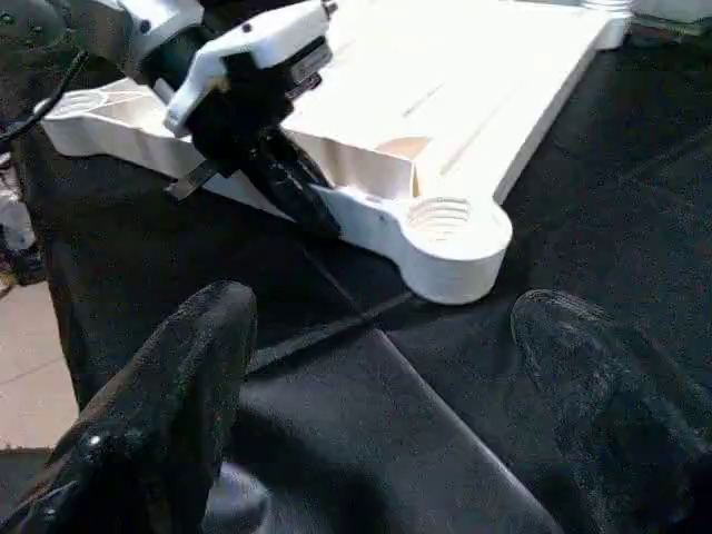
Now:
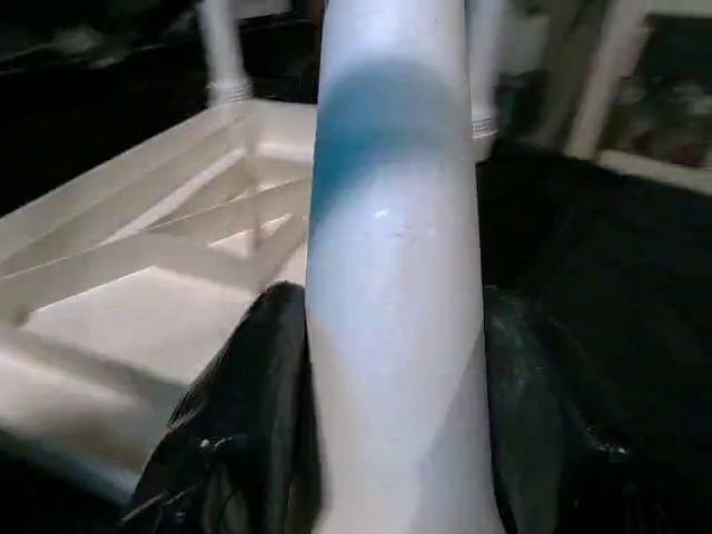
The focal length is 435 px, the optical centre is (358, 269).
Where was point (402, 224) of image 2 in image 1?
out of view
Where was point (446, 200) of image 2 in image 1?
out of view
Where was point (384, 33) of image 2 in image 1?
out of view
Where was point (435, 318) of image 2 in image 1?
out of view
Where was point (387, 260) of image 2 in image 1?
out of view
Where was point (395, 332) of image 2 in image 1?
out of view
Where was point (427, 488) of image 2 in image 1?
out of view
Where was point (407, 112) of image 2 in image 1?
out of view
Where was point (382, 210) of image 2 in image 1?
out of view
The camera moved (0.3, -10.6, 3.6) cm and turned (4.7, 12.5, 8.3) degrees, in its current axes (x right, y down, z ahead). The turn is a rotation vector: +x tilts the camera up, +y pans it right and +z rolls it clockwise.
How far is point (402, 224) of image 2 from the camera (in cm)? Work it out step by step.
Match in image 1: out of view, so can't triangulate
Depth ~ 9.0 cm
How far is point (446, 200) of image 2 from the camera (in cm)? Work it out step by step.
Match in image 1: out of view, so can't triangulate
Depth ~ 9.4 cm
